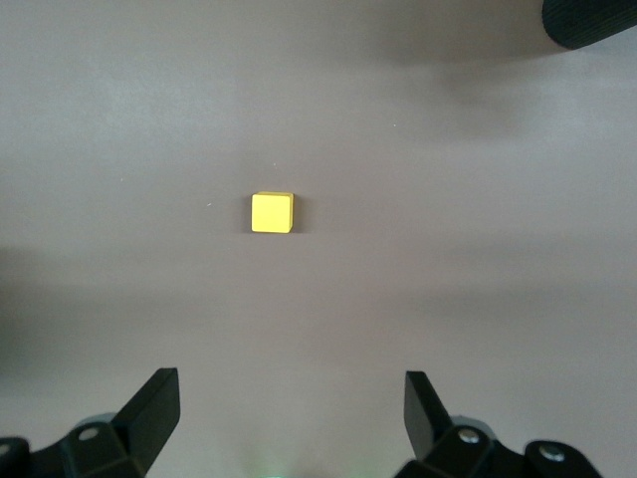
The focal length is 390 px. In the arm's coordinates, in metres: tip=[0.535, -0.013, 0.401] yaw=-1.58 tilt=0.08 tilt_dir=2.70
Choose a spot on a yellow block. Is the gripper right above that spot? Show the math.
Yellow block: at (273, 208)
Where the gripper would land: (320, 229)
Gap right in the picture: about -0.060 m
Gap up in the picture: about 0.036 m
Picture right, in the arm's axes = (cos(yaw), sin(yaw)) = (cos(-1.58), sin(-1.58)) = (-0.009, -1.000)
Picture up, in the arm's axes = (-sin(yaw), cos(yaw)) = (1.000, -0.009)
Move = gap right * picture right + gap up * picture up = -0.060 * (-0.009, -1.000) + 0.036 * (1.000, -0.009) = (0.037, 0.060) m
Goal = tip + move = (0.535, -0.013) + (0.037, 0.060) = (0.572, 0.047) m
Length of the move = sqrt(0.037^2 + 0.060^2) = 0.070 m
Lined up (within 0.02 m)? 0.070 >= 0.02, so no
